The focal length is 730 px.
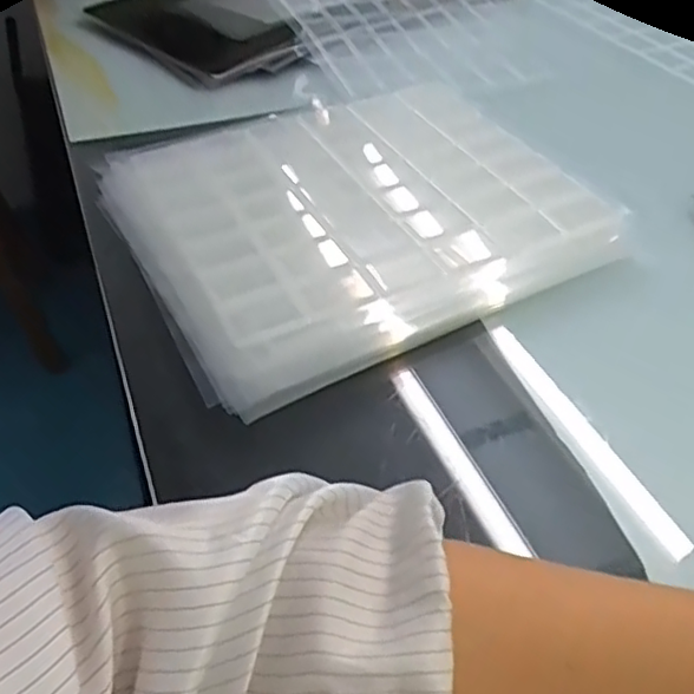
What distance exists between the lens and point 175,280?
41.6 centimetres

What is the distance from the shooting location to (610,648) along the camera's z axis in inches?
8.47

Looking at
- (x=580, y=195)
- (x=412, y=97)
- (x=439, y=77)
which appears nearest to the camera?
(x=580, y=195)

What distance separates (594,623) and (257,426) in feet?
0.647

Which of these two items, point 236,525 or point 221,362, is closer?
point 236,525

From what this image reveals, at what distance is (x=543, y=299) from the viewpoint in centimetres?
46.7

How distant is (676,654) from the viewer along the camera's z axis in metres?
0.213

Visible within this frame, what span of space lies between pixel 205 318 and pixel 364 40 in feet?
1.381

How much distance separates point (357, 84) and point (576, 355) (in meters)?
0.308

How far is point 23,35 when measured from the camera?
4.323ft

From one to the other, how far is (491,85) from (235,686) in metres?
0.553

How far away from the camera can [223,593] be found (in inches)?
8.23

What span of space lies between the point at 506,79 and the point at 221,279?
0.374 meters

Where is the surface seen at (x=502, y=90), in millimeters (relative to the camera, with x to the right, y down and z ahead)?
(132, -218, 623)

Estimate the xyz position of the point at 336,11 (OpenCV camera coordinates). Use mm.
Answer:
(-10, -339, 739)

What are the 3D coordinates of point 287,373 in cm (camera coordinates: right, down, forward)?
(-3.0, 1.3, 36.5)

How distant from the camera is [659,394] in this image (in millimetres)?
470

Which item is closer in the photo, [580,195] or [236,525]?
[236,525]

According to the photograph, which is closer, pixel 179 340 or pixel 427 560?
pixel 427 560

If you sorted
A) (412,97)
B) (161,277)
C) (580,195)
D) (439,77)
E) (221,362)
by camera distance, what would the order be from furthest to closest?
(439,77)
(412,97)
(580,195)
(161,277)
(221,362)

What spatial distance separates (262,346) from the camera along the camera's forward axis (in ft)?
1.227

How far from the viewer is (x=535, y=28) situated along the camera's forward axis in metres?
0.728

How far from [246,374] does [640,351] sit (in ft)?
0.848
